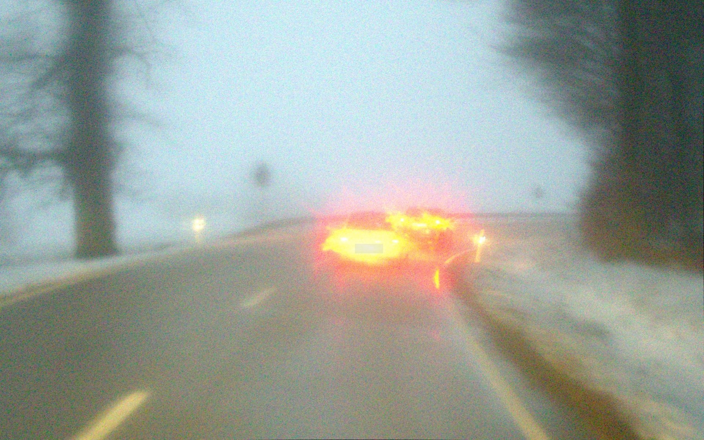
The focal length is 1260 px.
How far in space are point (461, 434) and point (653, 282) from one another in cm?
1543

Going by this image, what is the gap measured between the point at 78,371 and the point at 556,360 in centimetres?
475

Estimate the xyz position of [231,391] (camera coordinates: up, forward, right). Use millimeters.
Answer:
(-1432, 10310, -973)

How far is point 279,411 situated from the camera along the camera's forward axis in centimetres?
934

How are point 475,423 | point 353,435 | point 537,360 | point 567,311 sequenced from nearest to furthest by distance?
1. point 353,435
2. point 475,423
3. point 537,360
4. point 567,311

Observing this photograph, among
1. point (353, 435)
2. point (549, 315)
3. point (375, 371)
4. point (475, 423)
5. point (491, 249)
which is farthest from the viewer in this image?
point (491, 249)

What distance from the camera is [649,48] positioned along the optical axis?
3101 cm

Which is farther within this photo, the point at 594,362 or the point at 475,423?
the point at 594,362

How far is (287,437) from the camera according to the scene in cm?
831

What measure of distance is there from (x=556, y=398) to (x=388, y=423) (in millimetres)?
2253

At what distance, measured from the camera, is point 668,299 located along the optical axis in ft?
66.2

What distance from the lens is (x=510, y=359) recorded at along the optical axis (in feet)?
43.6

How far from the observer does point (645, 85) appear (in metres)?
31.2

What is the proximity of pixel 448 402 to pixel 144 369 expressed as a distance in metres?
2.89

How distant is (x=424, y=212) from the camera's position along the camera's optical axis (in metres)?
44.0

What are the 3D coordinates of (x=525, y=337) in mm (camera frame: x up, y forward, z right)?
(-1472, 15282, 2142)

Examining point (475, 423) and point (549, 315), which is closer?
point (475, 423)

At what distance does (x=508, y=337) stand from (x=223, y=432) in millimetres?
7579

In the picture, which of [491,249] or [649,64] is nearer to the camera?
[649,64]

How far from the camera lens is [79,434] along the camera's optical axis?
8.33m

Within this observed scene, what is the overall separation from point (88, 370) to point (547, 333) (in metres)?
6.49

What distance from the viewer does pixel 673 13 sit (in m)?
24.5

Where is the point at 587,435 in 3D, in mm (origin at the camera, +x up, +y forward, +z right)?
(-1524, 8773, 1660)
